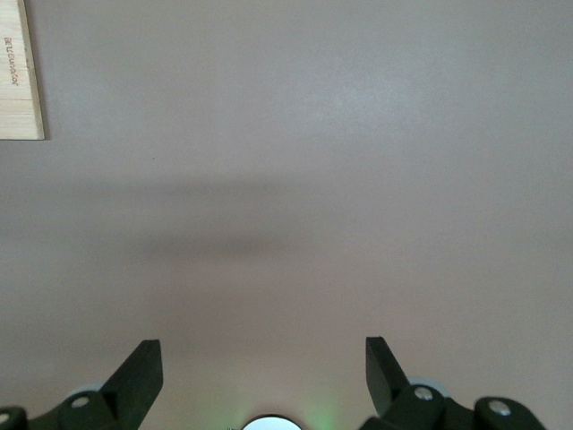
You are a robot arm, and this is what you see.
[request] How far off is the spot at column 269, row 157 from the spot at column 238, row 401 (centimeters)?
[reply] 49.5 centimeters.
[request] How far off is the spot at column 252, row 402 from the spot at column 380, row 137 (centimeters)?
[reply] 57.2 centimeters.
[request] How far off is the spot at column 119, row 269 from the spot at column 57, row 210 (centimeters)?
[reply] 15.1 centimeters.
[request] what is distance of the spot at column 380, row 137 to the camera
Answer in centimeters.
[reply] 57.5 centimeters.
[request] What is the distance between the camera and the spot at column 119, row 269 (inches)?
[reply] 25.2 inches.
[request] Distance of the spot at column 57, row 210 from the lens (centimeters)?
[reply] 61.7 centimeters.
